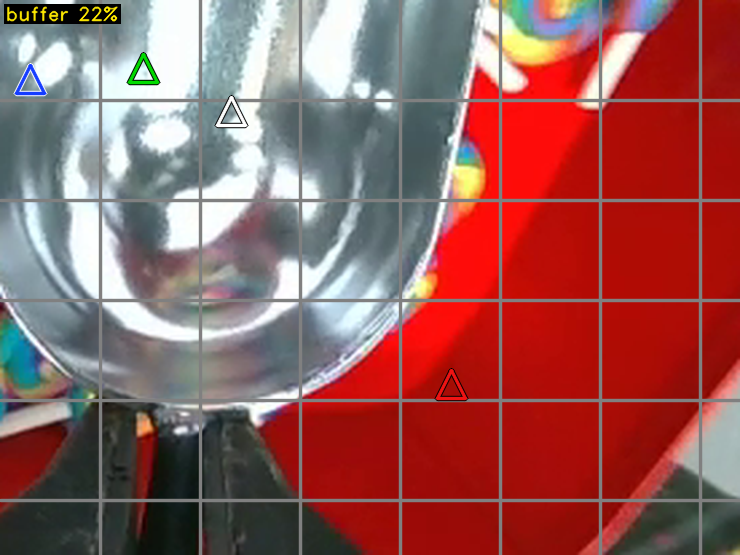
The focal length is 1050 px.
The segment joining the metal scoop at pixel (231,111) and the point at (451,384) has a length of 0.13 m.
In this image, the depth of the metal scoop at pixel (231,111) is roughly 0.13 m.
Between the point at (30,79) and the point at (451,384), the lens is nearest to the point at (30,79).
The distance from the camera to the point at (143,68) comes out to 0.12 m.
